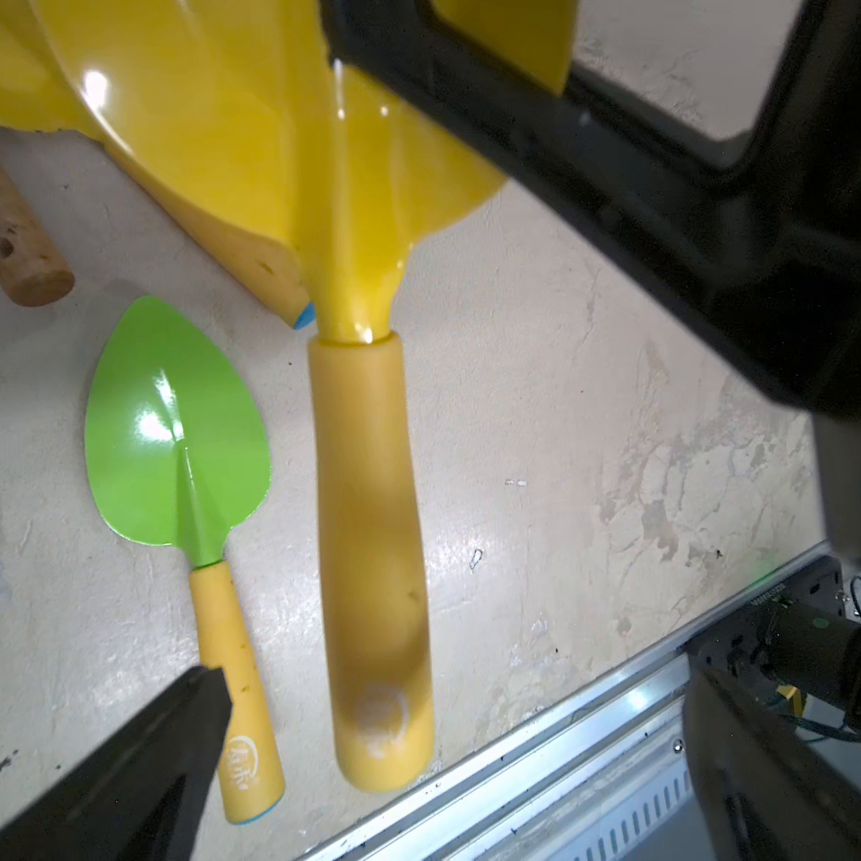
[request] Sliding a ruler held flat across the picture from its bottom edge upward, which of the yellow handle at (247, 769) or the green shovel does the ruler reach first?
Options: the green shovel | the yellow handle
[reply] the yellow handle
[request] If a conveyor moved the green shovel sideways until it reached the gripper, would it carry the green shovel left or right in the camera image?
Options: left | right
[reply] right
[request] With pixel rows counted downward from the top edge, which has the smaller row number, the yellow handle or the green shovel?
Options: the green shovel | the yellow handle
[reply] the green shovel
[request] If the image is split into two equal columns numbered 0 and 1 from the right, which holds the yellow handle, column 1 or column 0?
Options: column 0 | column 1
[reply] column 1
[request] Suppose a robot must pull the green shovel, not push it, so it ends up further off-centre in the image. Which side of the green shovel should the gripper hold, right or left?
Options: left | right
[reply] left
